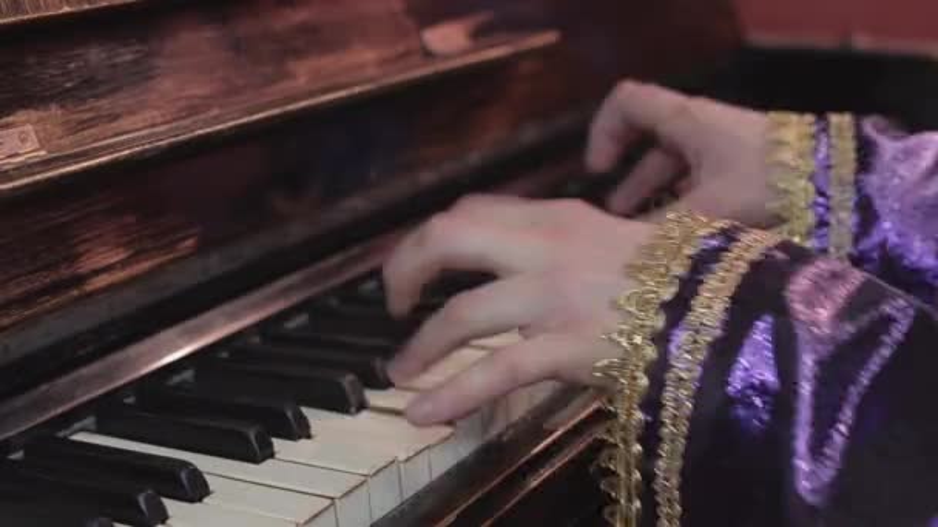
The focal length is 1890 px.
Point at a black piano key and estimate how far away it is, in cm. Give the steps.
Position in the image: (122, 467)
Opposite edges: (26, 446), (207, 486)
Size in the image = √((207 - 26)² + (486 - 446)²) = 185 px
True size ≈ 7.5 cm
Depth = focal length · true size / size in the image = 1890 · 7.5 / 185 = 76.6 cm
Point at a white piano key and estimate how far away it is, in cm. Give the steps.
Position in the image: (392, 441)
Opposite edges: (303, 409), (451, 464)
Size in the image = √((451 - 303)² + (464 - 409)²) = 158 px
True size ≈ 6.5 cm
Depth = focal length · true size / size in the image = 1890 · 6.5 / 158 = 77.8 cm
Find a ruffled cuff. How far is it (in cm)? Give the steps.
Position in the image: (815, 181)
Opposite edges: (806, 114), (827, 255)
Size in the image = √((827 - 806)² + (255 - 114)²) = 143 px
True size ≈ 7.3 cm
Depth = focal length · true size / size in the image = 1890 · 7.3 / 143 = 96.5 cm
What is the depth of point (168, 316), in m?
0.87
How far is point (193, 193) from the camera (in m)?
0.92
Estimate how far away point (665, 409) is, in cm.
77.0
